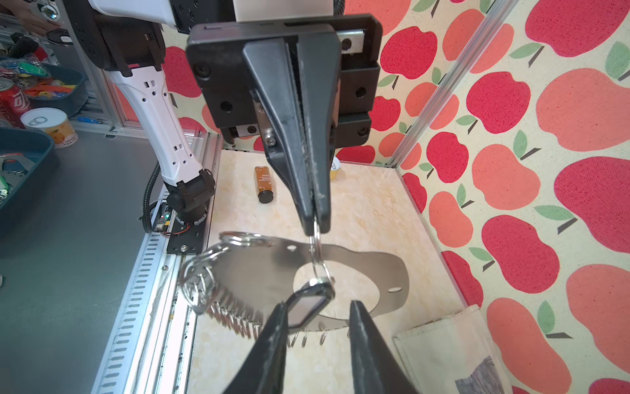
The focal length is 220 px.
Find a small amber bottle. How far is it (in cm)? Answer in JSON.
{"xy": [263, 177], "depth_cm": 66.4}
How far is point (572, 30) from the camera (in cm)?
50.2
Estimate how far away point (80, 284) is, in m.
0.419
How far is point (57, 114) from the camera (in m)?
0.556
